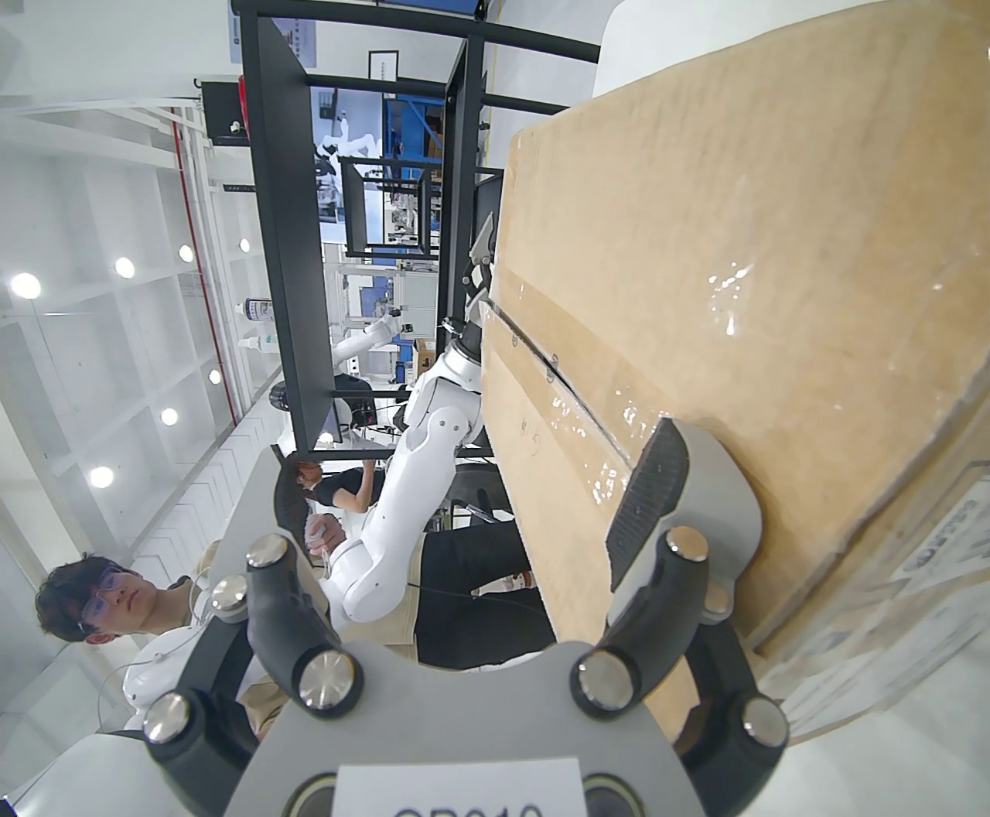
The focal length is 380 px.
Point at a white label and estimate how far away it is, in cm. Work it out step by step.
Pixel: (524, 787)
Endpoints: (336, 787), (582, 787)
Span in the image = 582 − 336 = 246 px
Real span ≈ 3.3 cm
Distance from the camera = focal length × real span ÷ span in the image = 380 × 3.3 ÷ 246 = 5.1 cm
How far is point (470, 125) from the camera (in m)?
0.602
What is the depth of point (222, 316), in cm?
493.2
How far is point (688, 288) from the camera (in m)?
0.116
